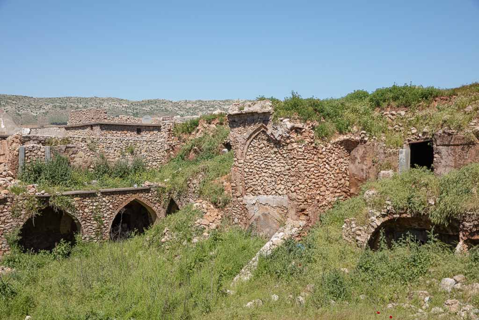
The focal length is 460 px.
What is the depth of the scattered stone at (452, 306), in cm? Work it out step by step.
Edges: (444, 305), (459, 305)
True size ~ 30.6 cm
Size in the image = 459 - 444 = 15 px
Distance = focal length * true size / size in the image = 460 * 30.6 / 15 = 938.4 cm
